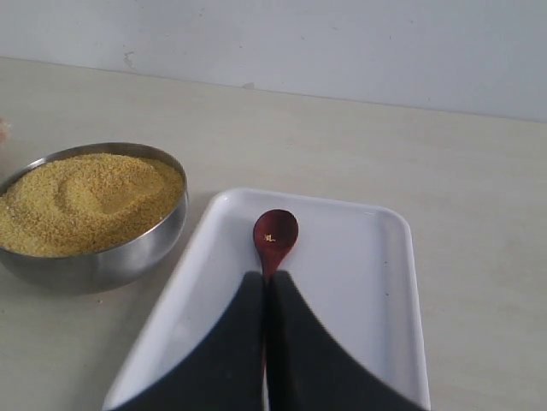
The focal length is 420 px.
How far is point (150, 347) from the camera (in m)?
0.303
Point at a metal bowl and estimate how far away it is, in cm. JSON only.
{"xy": [113, 267], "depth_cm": 28.8}
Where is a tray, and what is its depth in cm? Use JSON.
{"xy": [367, 304], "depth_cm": 33.8}
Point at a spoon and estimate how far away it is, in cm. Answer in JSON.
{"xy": [276, 227], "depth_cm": 38.7}
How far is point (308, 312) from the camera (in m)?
0.093
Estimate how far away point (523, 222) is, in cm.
42.2
